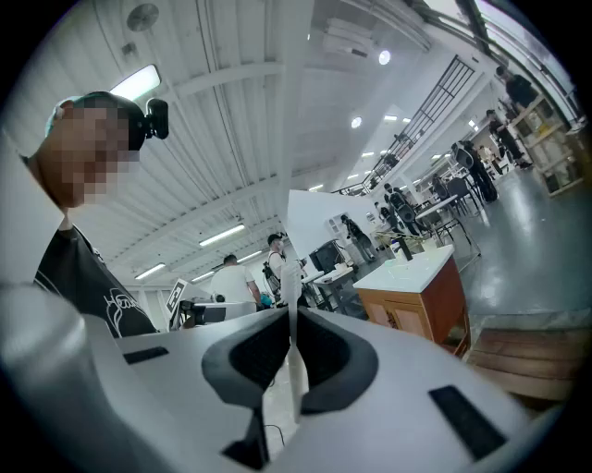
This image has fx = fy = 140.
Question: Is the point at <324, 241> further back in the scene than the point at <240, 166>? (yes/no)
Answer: Yes.

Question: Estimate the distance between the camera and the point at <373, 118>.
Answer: 4.78 m.

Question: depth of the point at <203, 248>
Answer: 3.76 m.

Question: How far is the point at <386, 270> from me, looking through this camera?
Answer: 0.91 m.

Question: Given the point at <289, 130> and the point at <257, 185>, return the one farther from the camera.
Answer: The point at <257, 185>.

